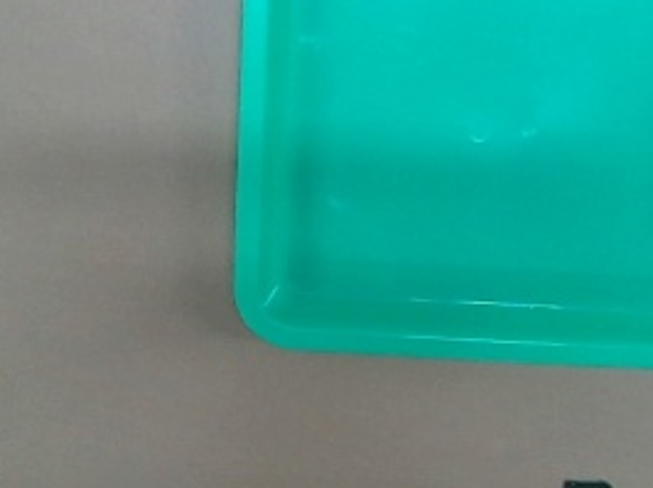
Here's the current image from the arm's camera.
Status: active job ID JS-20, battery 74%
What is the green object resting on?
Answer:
A plain grey-brown surface
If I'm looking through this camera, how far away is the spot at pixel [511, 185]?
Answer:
57 centimetres.
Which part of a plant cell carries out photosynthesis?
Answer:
The chloroplast
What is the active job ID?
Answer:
JS-20
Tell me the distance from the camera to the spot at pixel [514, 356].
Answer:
58 centimetres.
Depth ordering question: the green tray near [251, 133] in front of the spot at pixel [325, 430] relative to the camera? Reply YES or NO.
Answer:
YES.
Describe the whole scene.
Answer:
A shiny green plastic tray with raised edges and a rounded corner sits on a plain grey-brown surface. Only part of the tray is in view, and it looks empty. A small dark object just pokes into view at the bottom edge.
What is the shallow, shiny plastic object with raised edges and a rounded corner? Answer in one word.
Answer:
Tray
